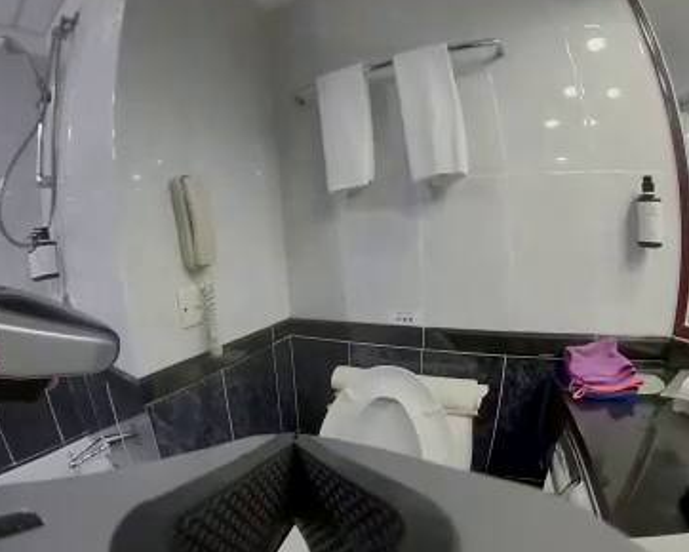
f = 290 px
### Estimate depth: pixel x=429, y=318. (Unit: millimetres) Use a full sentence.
The distance from the camera to pixel x=429, y=318 is 802 mm.

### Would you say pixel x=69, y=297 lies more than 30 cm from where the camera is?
Yep.

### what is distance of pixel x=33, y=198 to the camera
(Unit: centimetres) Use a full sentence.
From where the picture was taken, pixel x=33, y=198 is about 65.5 cm away.

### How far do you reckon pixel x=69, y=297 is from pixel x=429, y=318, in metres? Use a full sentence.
Pixel x=69, y=297 and pixel x=429, y=318 are 1.077 m apart.

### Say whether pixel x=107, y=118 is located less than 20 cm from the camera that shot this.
Nope.

